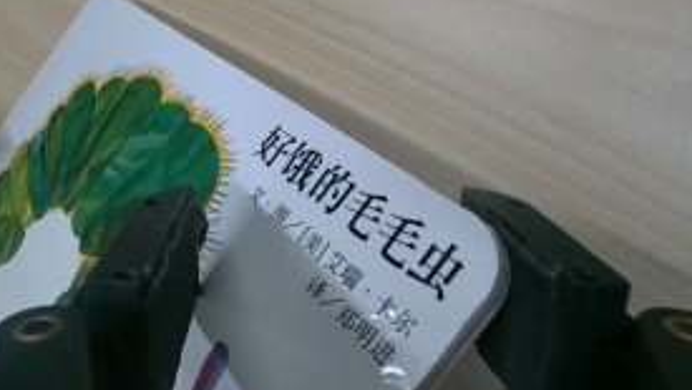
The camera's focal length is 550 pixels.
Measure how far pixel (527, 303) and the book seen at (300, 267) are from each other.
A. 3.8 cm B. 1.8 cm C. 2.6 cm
A. 3.8 cm
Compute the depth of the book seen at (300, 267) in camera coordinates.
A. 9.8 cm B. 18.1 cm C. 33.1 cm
A. 9.8 cm
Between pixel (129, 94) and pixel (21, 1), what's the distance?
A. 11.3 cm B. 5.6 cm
A. 11.3 cm
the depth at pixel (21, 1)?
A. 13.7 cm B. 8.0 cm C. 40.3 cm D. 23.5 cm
D. 23.5 cm
